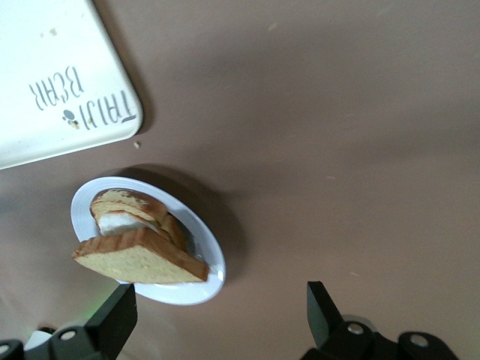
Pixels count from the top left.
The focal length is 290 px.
The plate at (212, 258) within 5 in of the fingers' ends?
no
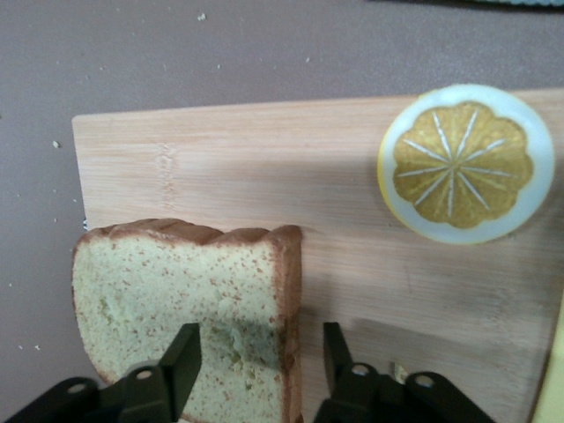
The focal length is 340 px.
The lemon slice at (466, 162) within 3 in of the fingers' ends?
no
